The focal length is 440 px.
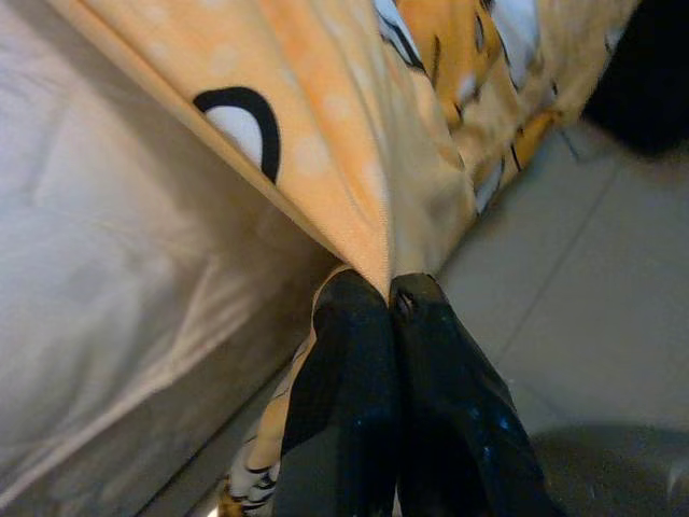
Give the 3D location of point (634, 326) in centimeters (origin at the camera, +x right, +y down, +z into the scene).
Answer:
(55.2, 12.5, 84.4)

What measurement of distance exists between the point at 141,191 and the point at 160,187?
10mm

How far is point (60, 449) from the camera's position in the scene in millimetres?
238

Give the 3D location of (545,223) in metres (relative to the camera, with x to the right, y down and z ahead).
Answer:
(0.399, -0.079, 0.890)

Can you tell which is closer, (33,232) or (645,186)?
(33,232)

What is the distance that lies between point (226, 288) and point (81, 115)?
127 mm

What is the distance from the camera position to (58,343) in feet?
0.711

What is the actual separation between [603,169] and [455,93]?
30.03 inches

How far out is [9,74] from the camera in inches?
9.41

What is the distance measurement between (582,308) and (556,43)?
0.540 metres

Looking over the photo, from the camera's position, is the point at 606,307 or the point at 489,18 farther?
the point at 606,307

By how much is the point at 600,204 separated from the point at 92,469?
989 mm

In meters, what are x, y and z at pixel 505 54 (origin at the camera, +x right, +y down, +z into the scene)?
(0.149, -0.199, 0.415)

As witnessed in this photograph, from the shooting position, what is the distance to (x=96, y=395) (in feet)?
0.788

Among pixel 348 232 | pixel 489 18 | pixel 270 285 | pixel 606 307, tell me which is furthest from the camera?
pixel 606 307

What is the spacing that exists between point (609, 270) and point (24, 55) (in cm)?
95.2

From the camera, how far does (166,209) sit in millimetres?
245

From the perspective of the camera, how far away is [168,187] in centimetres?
24.6

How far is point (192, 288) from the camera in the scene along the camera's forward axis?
263mm

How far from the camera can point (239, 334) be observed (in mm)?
305

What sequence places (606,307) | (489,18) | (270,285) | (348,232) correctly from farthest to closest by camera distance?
(606,307)
(489,18)
(270,285)
(348,232)

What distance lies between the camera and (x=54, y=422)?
8.97 inches

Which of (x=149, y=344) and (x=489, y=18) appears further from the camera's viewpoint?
(x=489, y=18)
